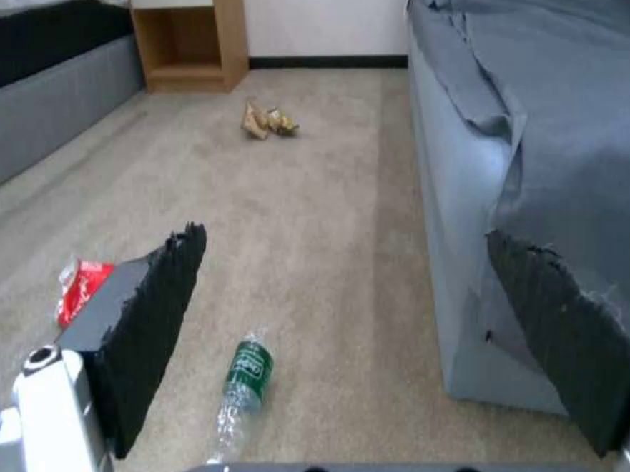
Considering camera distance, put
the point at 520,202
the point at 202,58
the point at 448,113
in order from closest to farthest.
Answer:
the point at 520,202 → the point at 448,113 → the point at 202,58

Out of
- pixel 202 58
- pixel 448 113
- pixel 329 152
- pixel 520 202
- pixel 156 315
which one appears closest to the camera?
pixel 156 315

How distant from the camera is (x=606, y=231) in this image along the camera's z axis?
0.30m

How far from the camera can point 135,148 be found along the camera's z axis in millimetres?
1223

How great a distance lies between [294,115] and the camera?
1.37m

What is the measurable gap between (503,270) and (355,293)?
0.58 metres

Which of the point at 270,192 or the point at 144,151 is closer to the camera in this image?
the point at 270,192

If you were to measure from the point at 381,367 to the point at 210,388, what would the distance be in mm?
277

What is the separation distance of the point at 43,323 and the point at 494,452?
31.31 inches

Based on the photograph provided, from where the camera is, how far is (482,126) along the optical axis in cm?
37.8

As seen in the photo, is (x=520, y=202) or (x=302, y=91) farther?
(x=302, y=91)

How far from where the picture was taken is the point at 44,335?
0.65 meters

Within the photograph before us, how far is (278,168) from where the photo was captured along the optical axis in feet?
3.52

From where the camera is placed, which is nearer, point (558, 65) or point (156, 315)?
point (156, 315)

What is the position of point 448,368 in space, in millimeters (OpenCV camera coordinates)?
(200, 149, 519)

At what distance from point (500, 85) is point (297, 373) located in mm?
432

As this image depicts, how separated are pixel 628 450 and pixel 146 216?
985 mm

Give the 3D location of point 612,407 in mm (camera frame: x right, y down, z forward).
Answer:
(65, 28, 75)

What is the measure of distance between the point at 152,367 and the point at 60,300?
789 millimetres

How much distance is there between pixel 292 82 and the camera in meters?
1.67

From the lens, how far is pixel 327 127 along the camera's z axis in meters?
1.28

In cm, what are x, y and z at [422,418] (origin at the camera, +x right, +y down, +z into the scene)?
(15.7, 20.0, 50.4)

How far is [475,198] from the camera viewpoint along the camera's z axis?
1.134 feet
